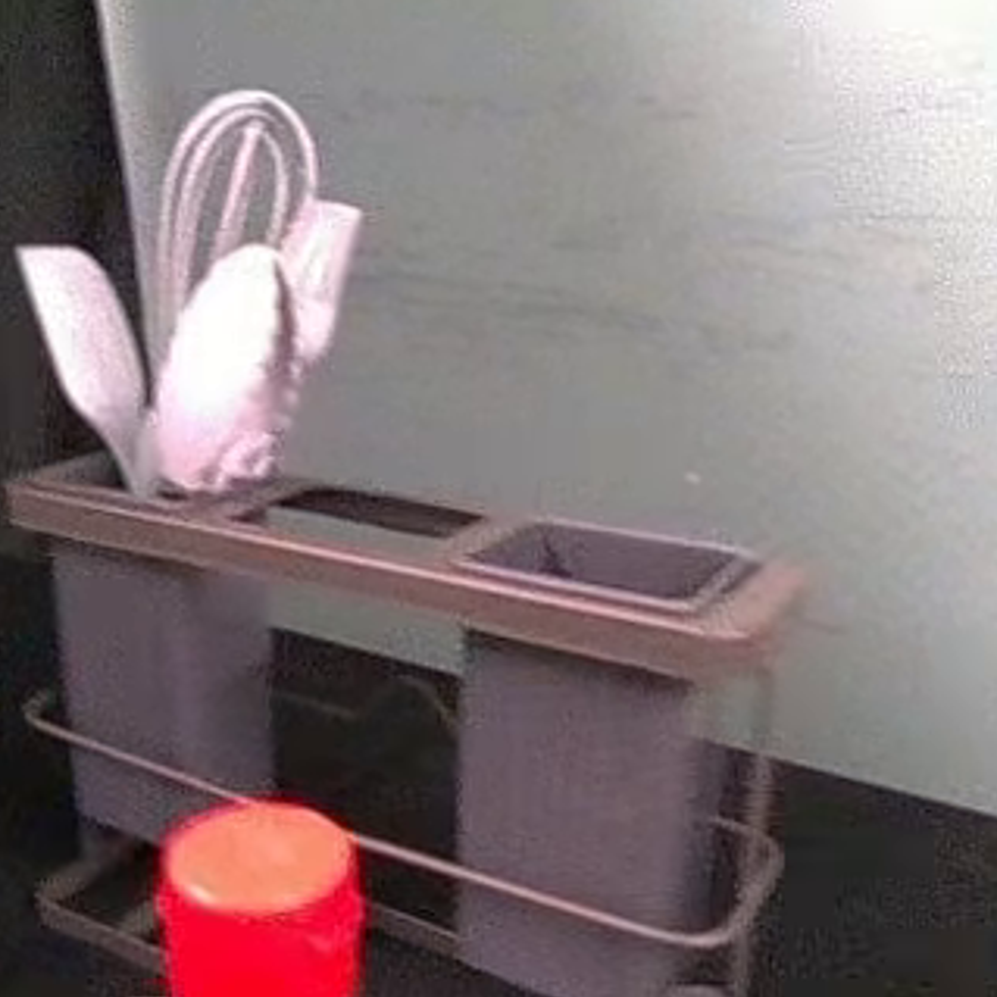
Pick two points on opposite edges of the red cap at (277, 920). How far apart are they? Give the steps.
Actual size ≈ 3.0 cm
Endpoints: (164, 920), (360, 920)
Apparent size = 360 − 164 = 196 px
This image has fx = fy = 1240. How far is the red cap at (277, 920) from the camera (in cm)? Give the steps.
Depth = focal length × actual size ÷ apparent size = 1240 × 3.0 ÷ 196 = 19.0 cm
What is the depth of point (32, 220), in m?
0.988
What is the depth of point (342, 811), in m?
0.515
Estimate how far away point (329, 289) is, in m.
0.369
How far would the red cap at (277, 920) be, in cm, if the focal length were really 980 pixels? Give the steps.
Depth = focal length × actual size ÷ apparent size = 980 × 3.0 ÷ 196 = 15.0 cm
